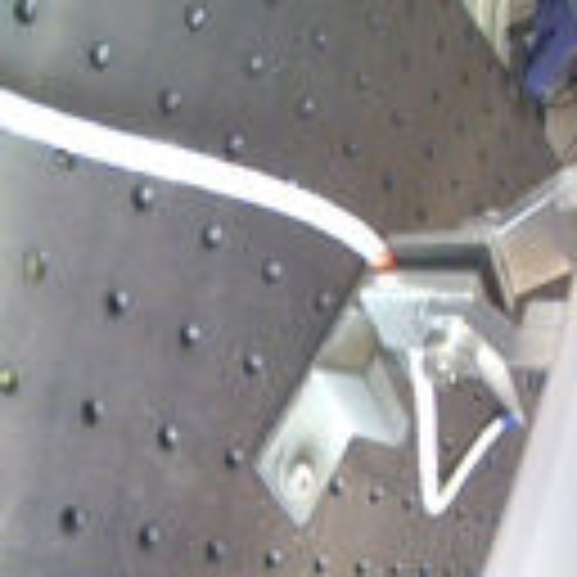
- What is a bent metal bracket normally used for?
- Holding or mounting parts in place
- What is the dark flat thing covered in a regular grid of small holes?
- A perforated metal board
- In this picture, how far from the camera is the spot at (403, 425) in cm?
- 16.6 centimeters
- From where this photo was taken, how far away is the point at (340, 407) in cm?
- 18.0 centimeters
- The spot at (466, 42) vs the spot at (83, 412): how much deeper into the scene is the first in cm?
- 12.2 centimeters
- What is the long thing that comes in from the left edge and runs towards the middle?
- A thick white cable
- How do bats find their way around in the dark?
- Many bats make high-pitched calls and listen for the echoes.
